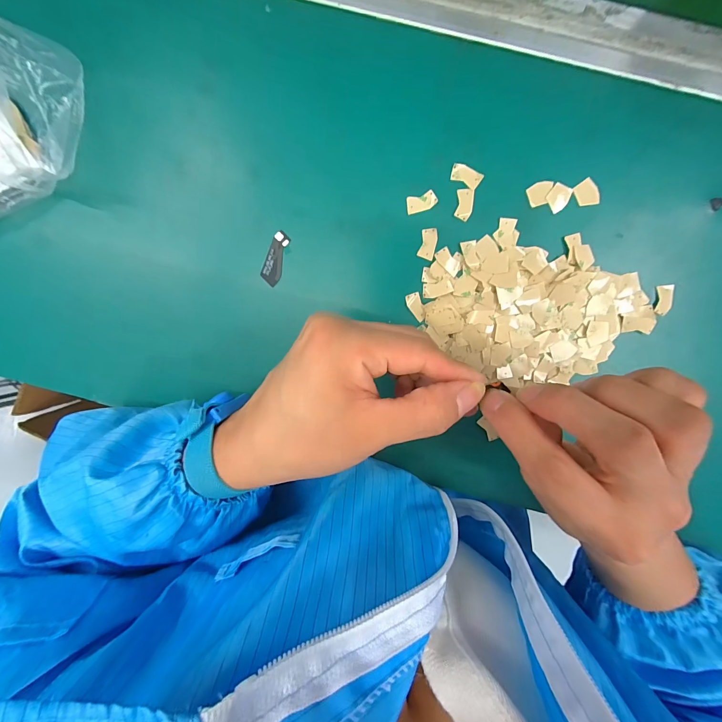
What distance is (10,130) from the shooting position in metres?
0.235

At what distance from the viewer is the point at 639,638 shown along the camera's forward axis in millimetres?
221

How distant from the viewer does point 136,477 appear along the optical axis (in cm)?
16.8

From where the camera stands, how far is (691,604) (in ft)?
0.690

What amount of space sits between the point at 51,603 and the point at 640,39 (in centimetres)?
45.4

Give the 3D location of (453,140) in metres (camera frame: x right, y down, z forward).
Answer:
(0.062, -0.147, 0.230)

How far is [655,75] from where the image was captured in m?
0.218

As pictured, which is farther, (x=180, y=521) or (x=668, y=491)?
(x=180, y=521)

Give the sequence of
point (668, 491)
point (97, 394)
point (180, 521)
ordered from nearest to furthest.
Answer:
1. point (668, 491)
2. point (180, 521)
3. point (97, 394)

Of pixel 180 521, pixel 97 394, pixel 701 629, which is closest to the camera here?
pixel 180 521

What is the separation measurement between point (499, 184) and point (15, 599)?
1.162 feet

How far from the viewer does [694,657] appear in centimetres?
20.3

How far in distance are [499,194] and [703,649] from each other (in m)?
0.303

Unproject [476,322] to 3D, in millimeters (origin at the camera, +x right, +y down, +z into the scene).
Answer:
(81, -27, 242)

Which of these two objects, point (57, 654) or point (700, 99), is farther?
point (700, 99)

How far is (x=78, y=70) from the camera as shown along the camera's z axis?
0.739 feet

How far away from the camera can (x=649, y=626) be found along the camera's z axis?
0.718ft

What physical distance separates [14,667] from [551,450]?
23.4 cm

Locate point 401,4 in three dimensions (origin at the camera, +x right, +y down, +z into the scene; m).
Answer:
(0.025, -0.225, 0.218)

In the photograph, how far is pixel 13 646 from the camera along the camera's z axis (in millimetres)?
146

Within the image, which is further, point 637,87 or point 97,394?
point 97,394

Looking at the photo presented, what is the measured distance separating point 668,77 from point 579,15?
6.8 cm

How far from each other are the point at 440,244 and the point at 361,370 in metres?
0.143
